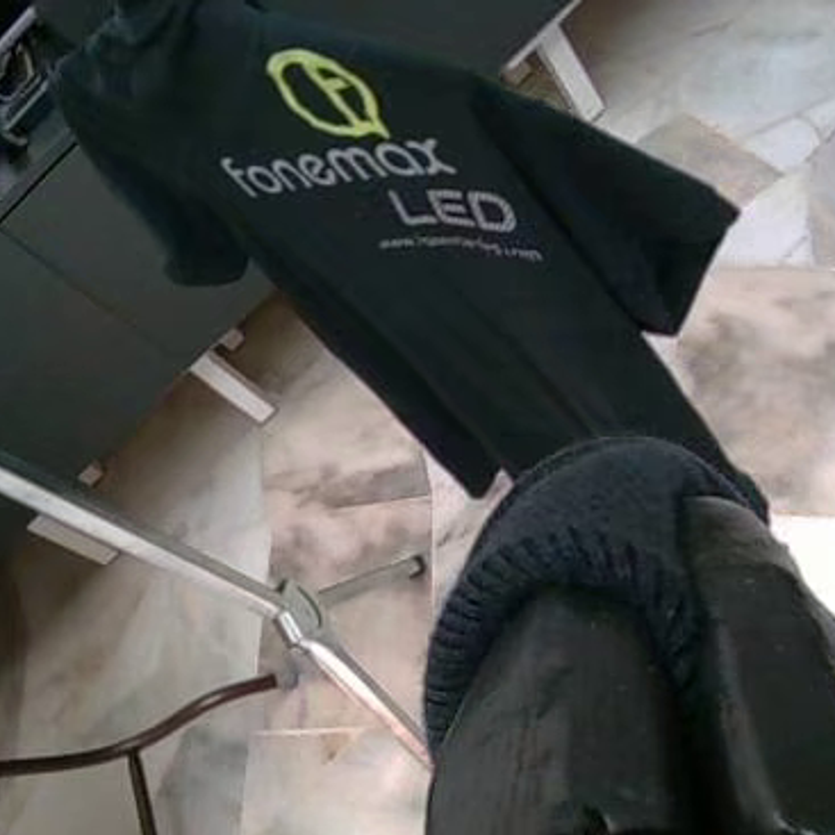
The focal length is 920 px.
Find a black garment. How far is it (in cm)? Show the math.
Position in the image: (472, 244)
Edges: (62, 69), (674, 382)
Size in the image = √((674 − 62)² + (382 − 69)²) = 687 px
True size ≈ 49.0 cm
Distance = focal length × true size / size in the image = 920 × 49.0 / 687 = 65.6 cm
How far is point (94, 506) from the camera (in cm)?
75.6
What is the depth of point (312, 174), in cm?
62.5
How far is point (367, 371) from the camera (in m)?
0.816
